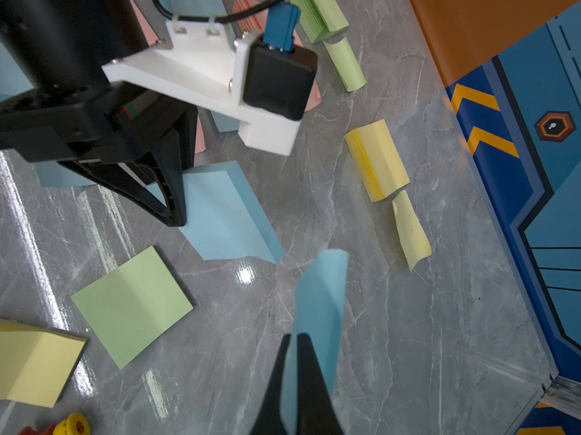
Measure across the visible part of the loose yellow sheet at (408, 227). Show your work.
Actual span ≈ 9.9 cm
Opposite edges: (397, 195), (420, 259)
Apparent span = √((420 − 397)² + (259 − 195)²) = 68 px
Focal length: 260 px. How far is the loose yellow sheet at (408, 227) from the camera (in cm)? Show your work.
Depth = focal length × actual span ÷ apparent span = 260 × 9.9 ÷ 68 = 37.9 cm
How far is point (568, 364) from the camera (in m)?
0.48
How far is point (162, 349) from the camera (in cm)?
26.8
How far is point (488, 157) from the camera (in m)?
0.48
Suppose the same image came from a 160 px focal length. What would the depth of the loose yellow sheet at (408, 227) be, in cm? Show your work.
Depth = focal length × actual span ÷ apparent span = 160 × 9.9 ÷ 68 = 23.3 cm
